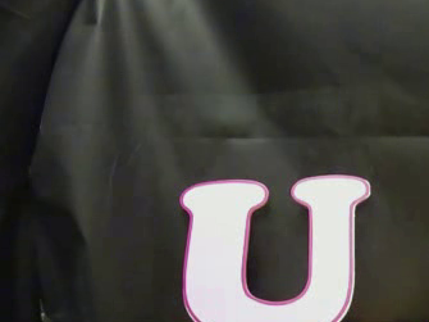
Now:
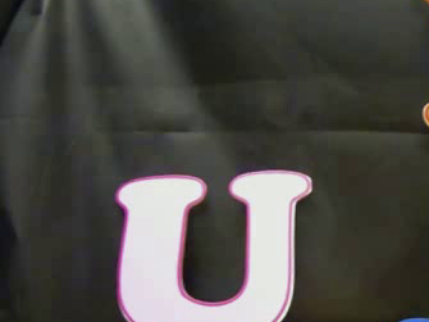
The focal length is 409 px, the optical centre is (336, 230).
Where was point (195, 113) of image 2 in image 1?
[255, 120]
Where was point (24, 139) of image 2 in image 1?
[87, 145]
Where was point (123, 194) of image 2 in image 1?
[187, 198]
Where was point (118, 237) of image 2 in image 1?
[183, 240]
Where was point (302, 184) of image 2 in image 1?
[362, 188]
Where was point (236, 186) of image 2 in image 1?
[297, 190]
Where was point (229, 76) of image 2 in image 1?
[288, 84]
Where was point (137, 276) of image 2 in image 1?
[202, 277]
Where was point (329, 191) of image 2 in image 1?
[388, 195]
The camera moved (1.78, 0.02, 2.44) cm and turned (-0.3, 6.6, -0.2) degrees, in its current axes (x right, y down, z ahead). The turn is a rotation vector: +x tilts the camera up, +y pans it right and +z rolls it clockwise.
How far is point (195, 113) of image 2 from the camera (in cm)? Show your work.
Match in image 1: (255, 120)
Lens distortion: too large to triangulate
Depth by eye ≈ 56.8 cm
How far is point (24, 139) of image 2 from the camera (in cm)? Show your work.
Match in image 1: (87, 145)
Lens distortion: too large to triangulate
Depth by eye ≈ 48.0 cm
